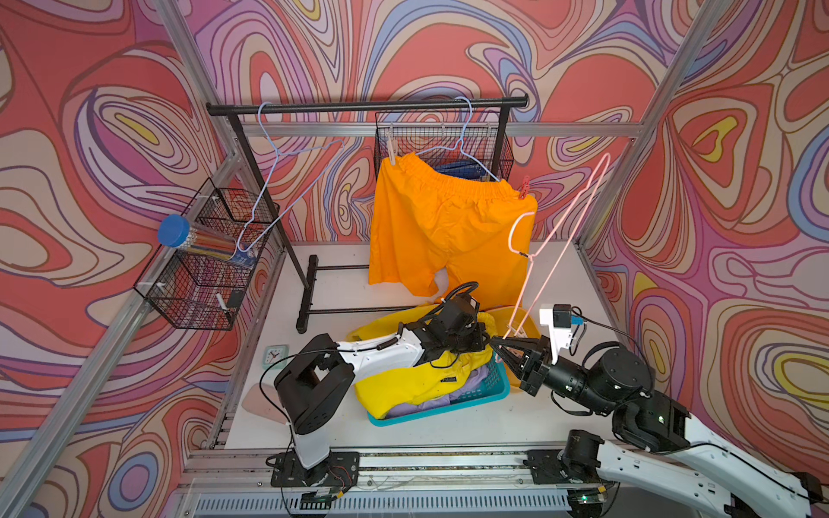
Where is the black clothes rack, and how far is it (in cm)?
(310, 309), 104.3 cm
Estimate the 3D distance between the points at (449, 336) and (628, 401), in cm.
31.7
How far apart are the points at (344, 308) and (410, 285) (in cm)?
22.8
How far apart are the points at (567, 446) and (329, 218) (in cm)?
100.3
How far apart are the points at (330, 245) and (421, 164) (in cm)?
63.6
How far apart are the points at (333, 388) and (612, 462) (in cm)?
56.6
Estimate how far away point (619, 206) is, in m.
1.048
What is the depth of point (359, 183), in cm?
106.8
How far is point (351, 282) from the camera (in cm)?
110.0
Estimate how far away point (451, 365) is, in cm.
74.9
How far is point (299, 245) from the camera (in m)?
1.252
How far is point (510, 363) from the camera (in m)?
0.566
